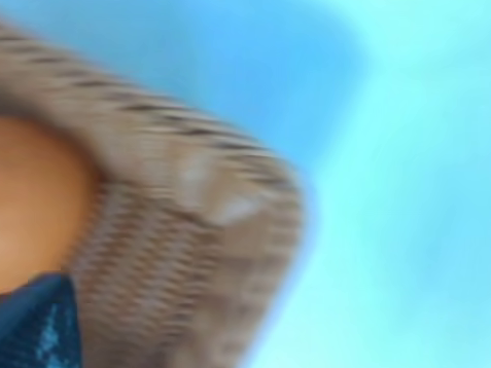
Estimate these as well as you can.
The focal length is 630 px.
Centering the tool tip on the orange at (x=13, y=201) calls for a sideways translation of 11.5 cm left.
